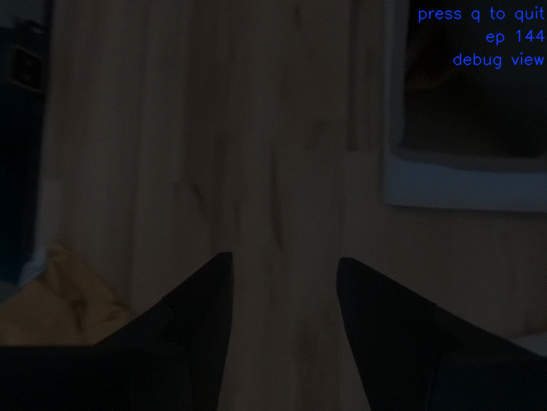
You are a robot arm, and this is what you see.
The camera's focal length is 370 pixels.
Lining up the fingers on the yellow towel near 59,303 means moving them 209 mm to the left and 166 mm down.
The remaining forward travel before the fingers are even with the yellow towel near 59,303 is 218 mm.
